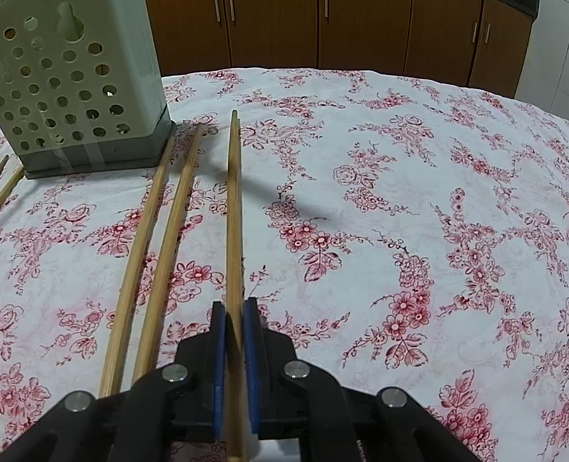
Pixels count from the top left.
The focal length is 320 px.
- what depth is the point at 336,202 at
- 17.7 cm
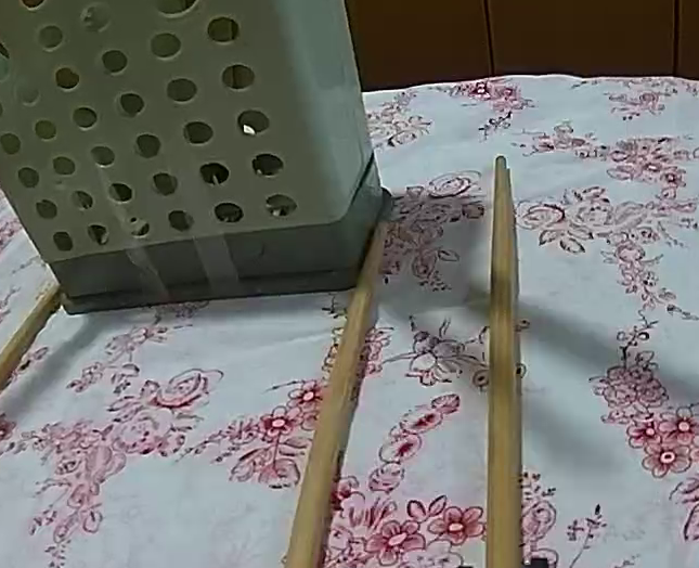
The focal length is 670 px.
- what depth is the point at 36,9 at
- 16.7 cm
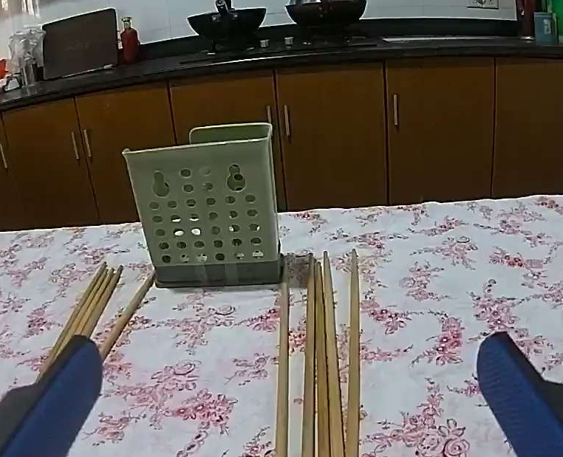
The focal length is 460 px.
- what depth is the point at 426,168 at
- 160.0 cm
